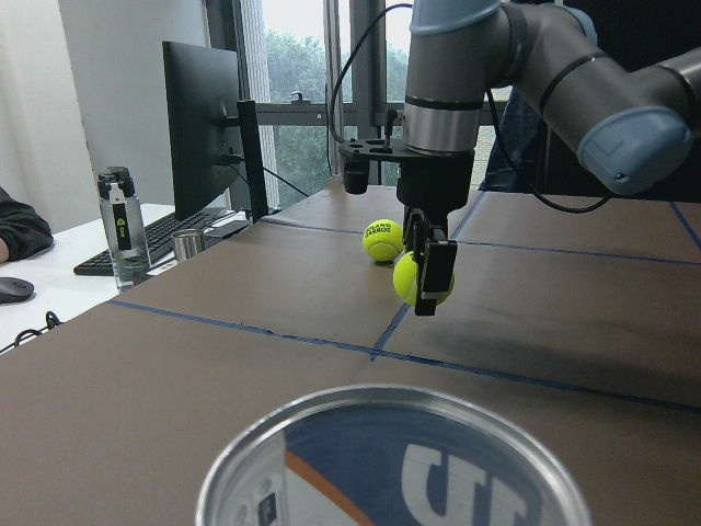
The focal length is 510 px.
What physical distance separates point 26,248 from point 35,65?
131.4 cm

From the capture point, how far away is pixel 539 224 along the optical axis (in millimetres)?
991

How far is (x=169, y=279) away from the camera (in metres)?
0.78

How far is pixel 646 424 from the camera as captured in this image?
1.428ft

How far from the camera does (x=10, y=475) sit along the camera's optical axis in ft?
1.32

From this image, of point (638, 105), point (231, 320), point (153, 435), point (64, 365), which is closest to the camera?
point (638, 105)

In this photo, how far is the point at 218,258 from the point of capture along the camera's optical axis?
869 millimetres

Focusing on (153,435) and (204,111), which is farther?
(204,111)

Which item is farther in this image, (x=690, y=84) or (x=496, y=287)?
(x=496, y=287)

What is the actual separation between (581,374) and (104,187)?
0.82 m

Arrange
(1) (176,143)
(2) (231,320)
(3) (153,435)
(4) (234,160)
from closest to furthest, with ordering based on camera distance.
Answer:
(3) (153,435), (2) (231,320), (1) (176,143), (4) (234,160)

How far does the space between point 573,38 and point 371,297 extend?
386mm

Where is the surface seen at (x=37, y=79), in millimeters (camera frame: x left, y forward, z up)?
(1308, 2117, 779)

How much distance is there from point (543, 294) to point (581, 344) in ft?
0.44

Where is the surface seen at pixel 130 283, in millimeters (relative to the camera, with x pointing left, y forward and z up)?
(421, 976, -33)

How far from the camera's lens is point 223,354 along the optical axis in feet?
1.86

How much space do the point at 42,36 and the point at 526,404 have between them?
2374 millimetres

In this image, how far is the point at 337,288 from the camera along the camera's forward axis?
28.65 inches

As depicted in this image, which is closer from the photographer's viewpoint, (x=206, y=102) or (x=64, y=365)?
(x=64, y=365)

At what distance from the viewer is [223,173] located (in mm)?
1172

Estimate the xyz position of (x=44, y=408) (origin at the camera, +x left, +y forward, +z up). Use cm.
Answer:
(29.3, 48.4, -13.6)

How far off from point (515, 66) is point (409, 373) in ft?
1.01

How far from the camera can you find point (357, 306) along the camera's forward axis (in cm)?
67.2
